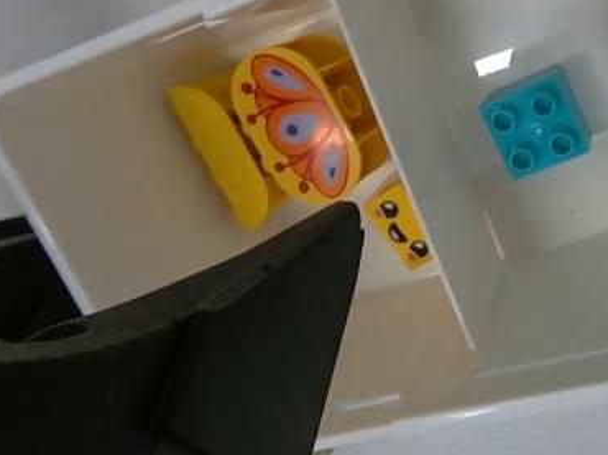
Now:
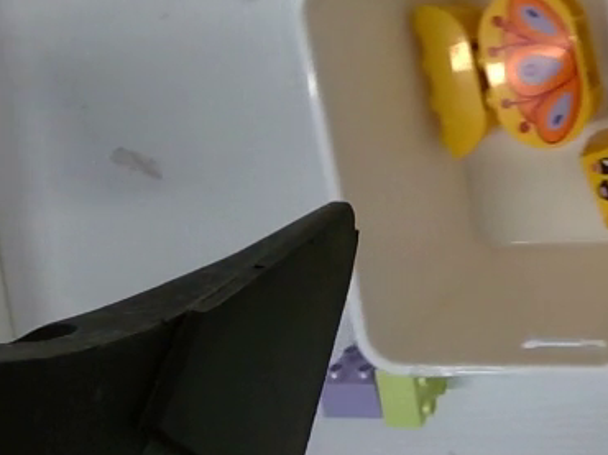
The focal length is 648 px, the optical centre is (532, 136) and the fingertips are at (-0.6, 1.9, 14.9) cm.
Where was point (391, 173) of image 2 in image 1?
[172, 265]
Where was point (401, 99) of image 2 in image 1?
[173, 186]
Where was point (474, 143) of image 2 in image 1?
[263, 212]
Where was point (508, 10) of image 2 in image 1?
[253, 75]
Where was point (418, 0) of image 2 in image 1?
[171, 82]
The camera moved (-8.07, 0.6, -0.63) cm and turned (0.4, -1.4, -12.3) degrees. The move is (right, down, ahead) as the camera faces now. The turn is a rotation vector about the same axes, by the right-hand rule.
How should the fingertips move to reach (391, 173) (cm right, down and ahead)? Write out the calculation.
Same point in image 1: (172, 265)
Lens distortion: small
Corrected for the turn = (172, 265) rotated by (-0.4, 1.4, 12.3) degrees = (173, 191)
Parallax in x = 173 - 391 = -218 px
Pixels from centre = 173 - 532 = -359 px
Depth = (focal length · move right - pixels from centre · move ahead) / parallax = (648 · (-8.07) - (-359) · (-0.63)) / (-218) = (-5229.36 - 226.17) / (-218) = -5455.53 / (-218) = 25.0 cm
Right of the camera = (x - centre x) · depth / focal length = (391 - 532) · 25.0 / 648 = -5.4 cm
Down from the camera = (y - centre y) · depth / focal length = (173 - 136) · 25.0 / 648 = 1.4 cm
Offset = (right, down, depth) - fingertips = (-5.4, 1.4, 25.0) - (-0.6, 1.9, 14.9) = (-4.8, -0.5, 10.1) cm
Between the fingers? no
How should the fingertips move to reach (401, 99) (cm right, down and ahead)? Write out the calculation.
Same point in image 1: (173, 186)
Lens distortion: small
Corrected for the turn = (173, 186) rotated by (-0.4, 1.4, 12.3) degrees = (190, 115)
Parallax in x = 190 - 401 = -211 px
Pixels from centre = 190 - 532 = -342 px
Depth = (focal length · move right - pixels from centre · move ahead) / parallax = (648 · (-8.07) - (-342) · (-0.63)) / (-211) = (-5229.36 - 215.46) / (-211) = -5444.82 / (-211) = 25.8 cm
Right of the camera = (x - centre x) · depth / focal length = (401 - 532) · 25.8 / 648 = -5.2 cm
Down from the camera = (y - centre y) · depth / focal length = (99 - 136) · 25.8 / 648 = -1.5 cm
Offset = (right, down, depth) - fingertips = (-5.2, -1.5, 25.8) - (-0.6, 1.9, 14.9) = (-4.6, -3.4, 10.9) cm
Between the fingers? no
